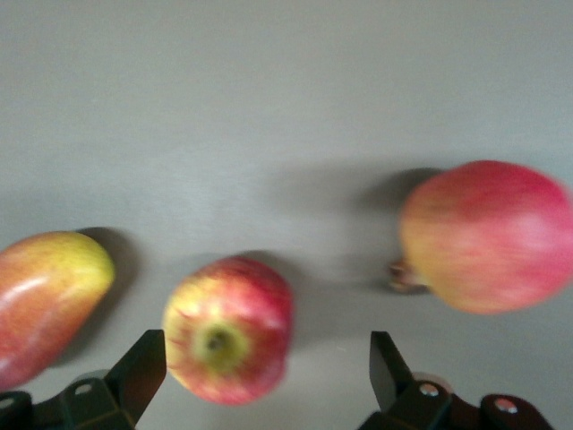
### To get the tool pointing straight at the red-yellow mango, which way do I go and by how much?
123 mm left and 15 mm up

### The pinkish-red round fruit is on the left or the right of the end effector?
Right

### In the eye-in-hand camera, how far vertically is the pinkish-red round fruit from the gripper's approach line?
56 mm up

